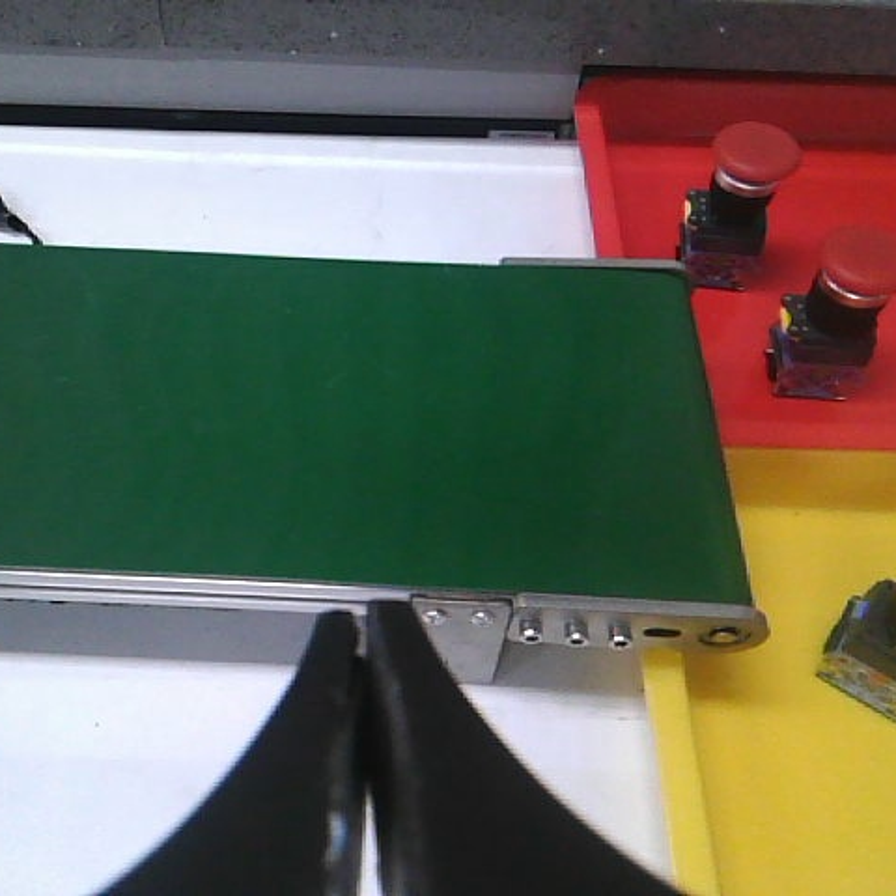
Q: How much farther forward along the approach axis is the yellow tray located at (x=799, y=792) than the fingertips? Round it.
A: 16 centimeters along the approach axis.
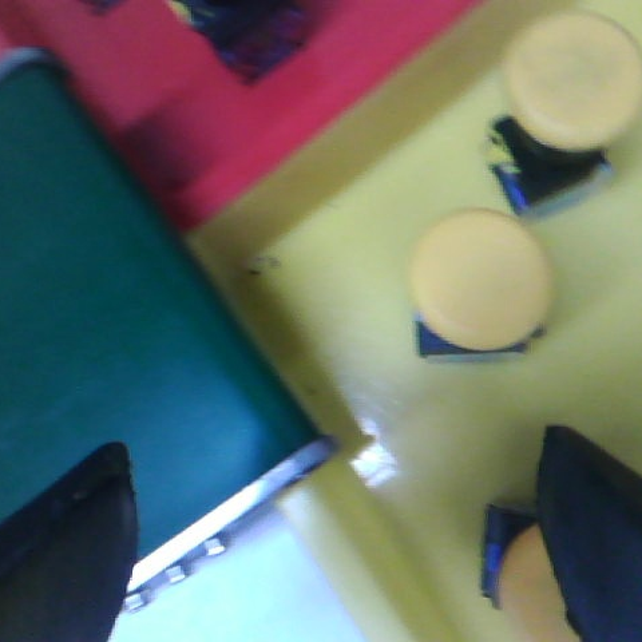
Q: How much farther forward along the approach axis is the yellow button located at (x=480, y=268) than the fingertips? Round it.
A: 7 centimeters along the approach axis.
